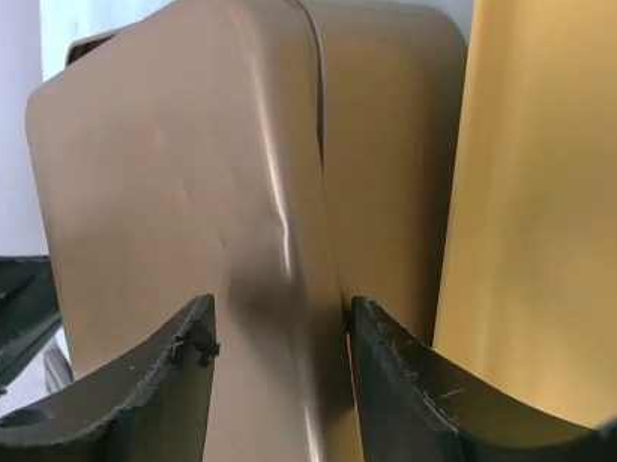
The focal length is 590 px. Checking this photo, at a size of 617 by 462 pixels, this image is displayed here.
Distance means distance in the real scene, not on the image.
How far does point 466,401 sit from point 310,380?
0.06 m

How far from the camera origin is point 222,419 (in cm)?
16.9

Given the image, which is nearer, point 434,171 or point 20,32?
point 434,171

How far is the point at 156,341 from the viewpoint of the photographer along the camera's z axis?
110mm

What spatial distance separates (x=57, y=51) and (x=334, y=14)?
0.40m

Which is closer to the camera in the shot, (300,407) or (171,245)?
(300,407)

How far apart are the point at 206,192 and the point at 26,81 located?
49.2 centimetres

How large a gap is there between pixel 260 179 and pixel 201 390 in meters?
0.05

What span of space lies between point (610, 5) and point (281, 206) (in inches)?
3.23

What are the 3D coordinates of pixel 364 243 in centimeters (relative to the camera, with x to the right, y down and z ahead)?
(1.4, 0.3, 14.6)

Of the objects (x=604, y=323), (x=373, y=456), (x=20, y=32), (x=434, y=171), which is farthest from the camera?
(x=20, y=32)

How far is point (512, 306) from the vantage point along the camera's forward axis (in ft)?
0.51

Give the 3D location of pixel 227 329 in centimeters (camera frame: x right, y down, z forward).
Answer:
(-2.2, 2.7, 15.8)

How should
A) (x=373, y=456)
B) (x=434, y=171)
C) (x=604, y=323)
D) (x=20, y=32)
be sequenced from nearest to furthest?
(x=373, y=456)
(x=604, y=323)
(x=434, y=171)
(x=20, y=32)

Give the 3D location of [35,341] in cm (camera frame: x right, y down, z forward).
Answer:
(-13.5, 5.5, 28.3)

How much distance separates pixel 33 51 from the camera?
551 mm

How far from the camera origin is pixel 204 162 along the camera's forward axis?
0.15 metres

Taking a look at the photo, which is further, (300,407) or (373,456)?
(300,407)

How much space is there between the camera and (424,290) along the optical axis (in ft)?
0.53

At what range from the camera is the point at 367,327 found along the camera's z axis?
0.398 feet

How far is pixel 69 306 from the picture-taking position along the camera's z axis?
25.6 centimetres

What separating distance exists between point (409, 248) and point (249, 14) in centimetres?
7.0

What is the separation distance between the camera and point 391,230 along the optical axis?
0.495 feet
